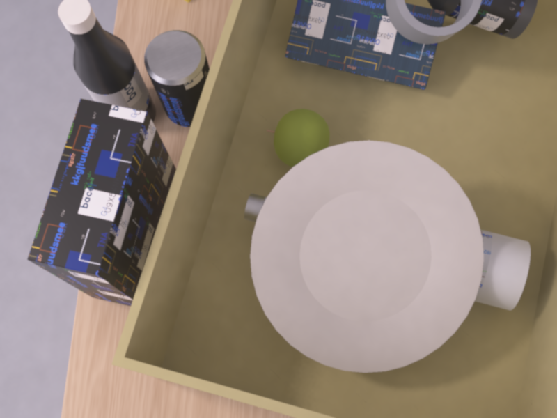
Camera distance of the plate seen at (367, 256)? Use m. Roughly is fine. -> 0.74 metres
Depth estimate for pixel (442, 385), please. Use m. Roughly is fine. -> 0.78 metres
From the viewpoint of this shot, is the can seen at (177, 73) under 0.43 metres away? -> no
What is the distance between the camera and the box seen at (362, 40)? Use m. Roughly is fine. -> 0.84 metres
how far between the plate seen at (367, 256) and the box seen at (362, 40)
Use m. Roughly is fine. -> 0.27 metres
